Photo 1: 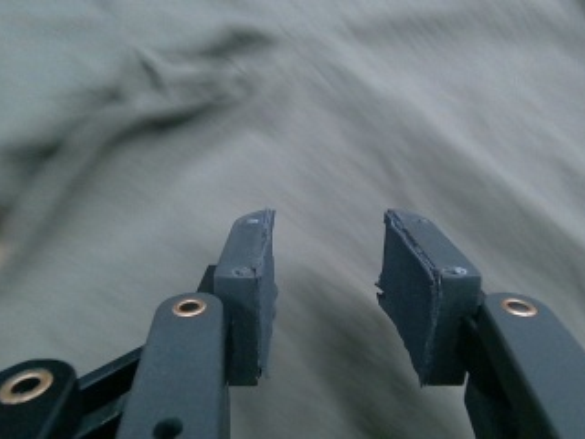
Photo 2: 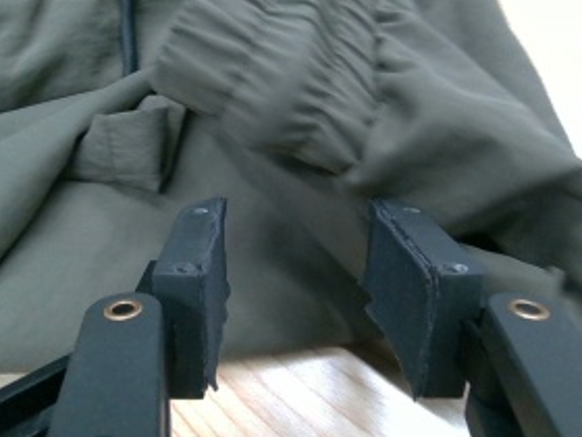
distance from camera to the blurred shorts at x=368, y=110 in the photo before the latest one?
About 18.3 centimetres.
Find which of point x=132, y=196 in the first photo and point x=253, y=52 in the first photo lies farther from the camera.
Point x=253, y=52 in the first photo.
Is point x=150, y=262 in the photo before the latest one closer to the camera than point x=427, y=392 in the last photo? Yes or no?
No.
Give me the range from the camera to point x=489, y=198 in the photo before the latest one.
About 15.7 centimetres.
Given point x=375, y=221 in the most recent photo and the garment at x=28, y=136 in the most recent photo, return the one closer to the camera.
Point x=375, y=221 in the most recent photo.
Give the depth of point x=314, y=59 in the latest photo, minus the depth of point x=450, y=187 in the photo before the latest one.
-7.5 centimetres.
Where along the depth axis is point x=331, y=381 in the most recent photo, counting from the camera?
About 13.1 centimetres.
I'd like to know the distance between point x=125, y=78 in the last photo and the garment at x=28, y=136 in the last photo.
About 3.7 centimetres.
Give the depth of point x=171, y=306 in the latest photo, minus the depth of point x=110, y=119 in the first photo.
-11.2 centimetres.
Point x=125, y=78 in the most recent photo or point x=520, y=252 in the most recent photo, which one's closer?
Point x=520, y=252 in the most recent photo.
